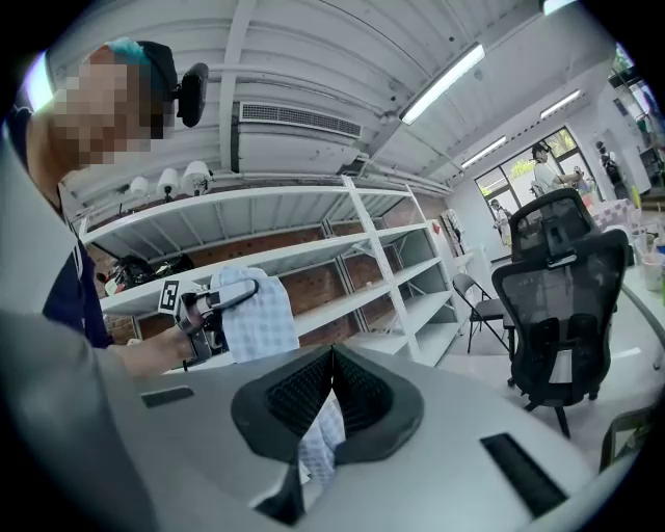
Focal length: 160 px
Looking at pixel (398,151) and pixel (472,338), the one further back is pixel (398,151).
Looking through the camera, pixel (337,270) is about 1.6 m away.
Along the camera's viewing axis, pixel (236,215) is 1.0 m out.
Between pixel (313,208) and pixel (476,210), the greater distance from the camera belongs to pixel (476,210).
